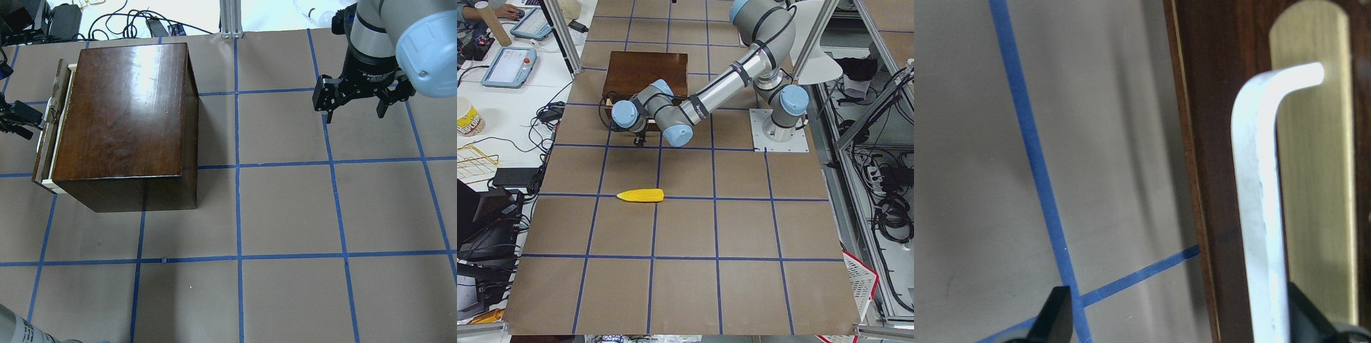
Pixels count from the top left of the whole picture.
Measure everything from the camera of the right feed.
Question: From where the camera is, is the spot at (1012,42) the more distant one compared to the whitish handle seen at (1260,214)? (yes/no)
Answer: Yes

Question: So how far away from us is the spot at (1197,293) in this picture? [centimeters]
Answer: 30.7 centimeters

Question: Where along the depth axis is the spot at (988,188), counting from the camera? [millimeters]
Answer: 212 millimeters

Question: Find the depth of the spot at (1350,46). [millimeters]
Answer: 124 millimeters

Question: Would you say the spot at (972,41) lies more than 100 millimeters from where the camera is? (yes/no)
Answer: Yes

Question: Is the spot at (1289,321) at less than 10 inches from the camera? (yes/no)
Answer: Yes

